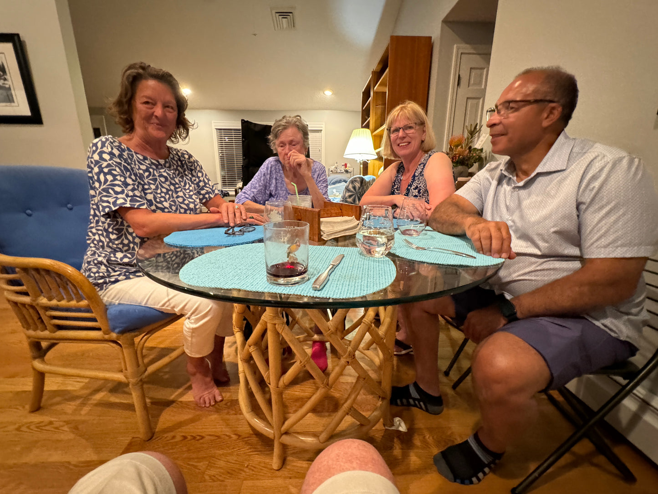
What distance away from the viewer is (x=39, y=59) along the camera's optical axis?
7.57 ft

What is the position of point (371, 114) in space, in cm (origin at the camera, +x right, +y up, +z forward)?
(64, 199, 440)

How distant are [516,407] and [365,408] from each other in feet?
2.14

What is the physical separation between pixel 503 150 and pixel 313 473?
1137mm

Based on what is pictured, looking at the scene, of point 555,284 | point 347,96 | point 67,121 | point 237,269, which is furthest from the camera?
point 347,96

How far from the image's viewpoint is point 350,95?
6781 mm

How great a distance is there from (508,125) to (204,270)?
1.09m

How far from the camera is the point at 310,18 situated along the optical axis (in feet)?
14.6

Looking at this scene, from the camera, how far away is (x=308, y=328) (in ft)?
4.58

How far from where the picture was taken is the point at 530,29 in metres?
1.56

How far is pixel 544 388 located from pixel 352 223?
77 centimetres

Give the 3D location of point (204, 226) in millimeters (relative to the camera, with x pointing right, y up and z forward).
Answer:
(-494, 82, 1165)

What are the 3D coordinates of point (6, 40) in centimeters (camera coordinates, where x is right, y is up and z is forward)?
(-242, 155, 221)

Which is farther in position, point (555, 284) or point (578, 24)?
point (578, 24)

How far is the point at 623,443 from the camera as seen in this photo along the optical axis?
113 cm

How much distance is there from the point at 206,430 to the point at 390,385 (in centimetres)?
75

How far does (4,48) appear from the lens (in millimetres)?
2223

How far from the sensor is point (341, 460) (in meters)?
0.44

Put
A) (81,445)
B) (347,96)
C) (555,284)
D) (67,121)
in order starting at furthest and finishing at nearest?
1. (347,96)
2. (67,121)
3. (81,445)
4. (555,284)

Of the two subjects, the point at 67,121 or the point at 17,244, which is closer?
the point at 17,244

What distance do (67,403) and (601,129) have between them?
2.56 m

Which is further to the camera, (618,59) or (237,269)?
(618,59)

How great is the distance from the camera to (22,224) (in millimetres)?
1133
